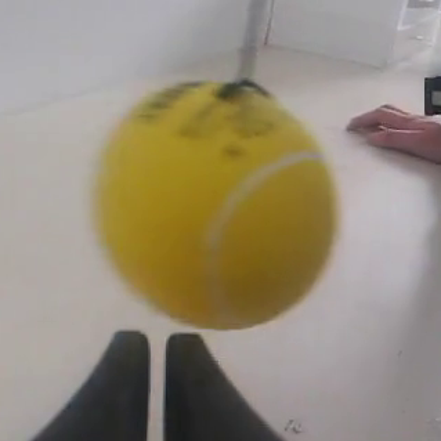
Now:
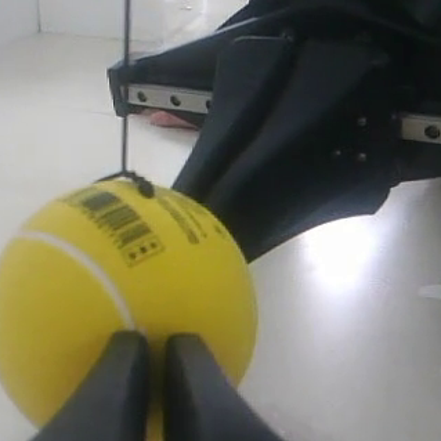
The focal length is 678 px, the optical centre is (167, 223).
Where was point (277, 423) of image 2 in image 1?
out of view
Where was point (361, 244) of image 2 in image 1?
out of view
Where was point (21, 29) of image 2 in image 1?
[250, 40]
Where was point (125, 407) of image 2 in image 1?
on the gripper
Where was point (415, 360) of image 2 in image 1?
out of view
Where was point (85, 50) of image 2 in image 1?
[307, 66]
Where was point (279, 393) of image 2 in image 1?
out of view
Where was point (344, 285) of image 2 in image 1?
out of view
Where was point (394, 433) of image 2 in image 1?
out of view
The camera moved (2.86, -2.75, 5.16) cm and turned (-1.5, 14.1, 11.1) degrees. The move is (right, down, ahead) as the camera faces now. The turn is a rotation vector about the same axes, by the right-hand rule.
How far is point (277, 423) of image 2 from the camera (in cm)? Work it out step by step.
Match in image 1: out of view, so can't triangulate
Depth ~ 37.9 cm
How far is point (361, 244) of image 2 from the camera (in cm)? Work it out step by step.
Match in image 1: out of view, so can't triangulate
Depth ~ 56.6 cm
